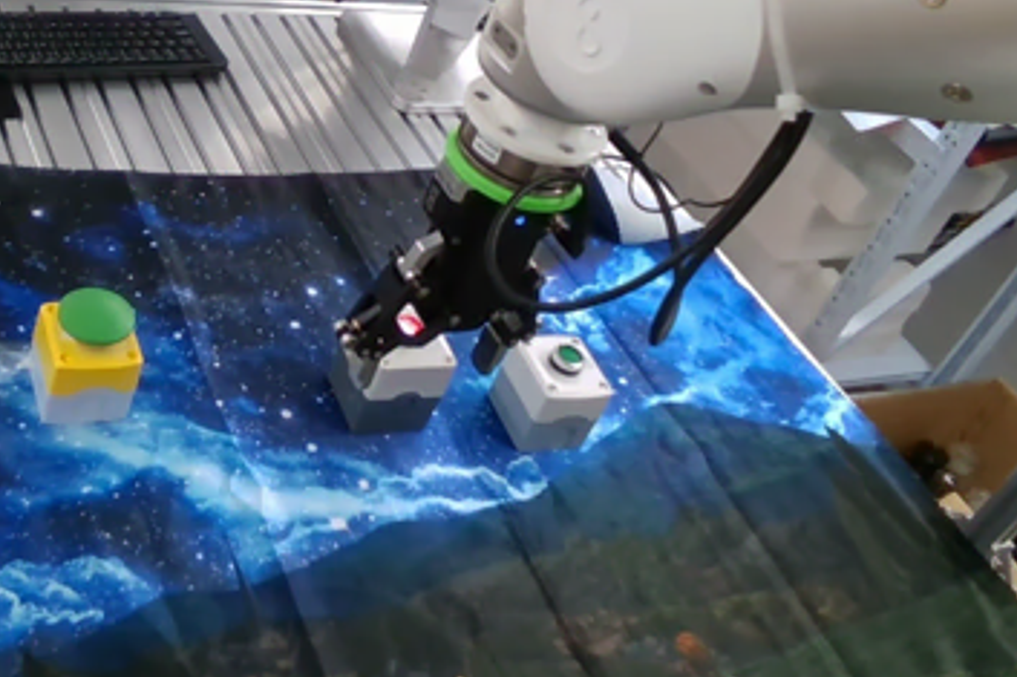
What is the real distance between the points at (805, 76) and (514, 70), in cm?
26.0
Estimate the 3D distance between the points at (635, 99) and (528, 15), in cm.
6.6
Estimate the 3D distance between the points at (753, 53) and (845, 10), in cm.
4.2
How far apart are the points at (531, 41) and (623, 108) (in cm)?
5.6
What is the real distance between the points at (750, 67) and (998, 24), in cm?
9.5
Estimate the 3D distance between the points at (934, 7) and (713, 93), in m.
0.100
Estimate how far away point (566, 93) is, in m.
0.571
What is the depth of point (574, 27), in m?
0.555
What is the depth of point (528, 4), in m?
0.578
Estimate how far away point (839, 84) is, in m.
0.481
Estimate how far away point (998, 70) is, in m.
0.432
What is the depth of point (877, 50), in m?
0.460
